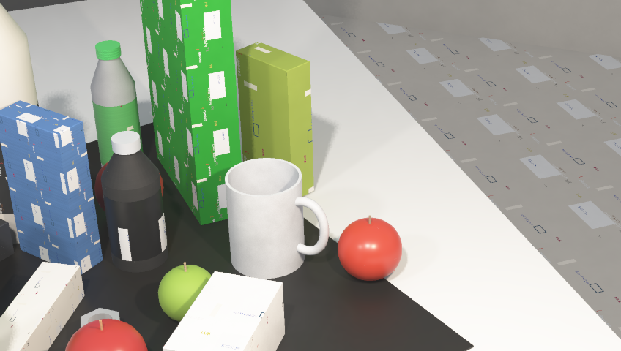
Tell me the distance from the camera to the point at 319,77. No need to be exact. approx. 1.7 m
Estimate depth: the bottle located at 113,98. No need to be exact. approx. 1.4 m
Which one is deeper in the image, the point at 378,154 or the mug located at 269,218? the point at 378,154
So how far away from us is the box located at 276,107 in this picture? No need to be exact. approx. 1.3 m
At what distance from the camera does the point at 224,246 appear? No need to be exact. approx. 1.3 m
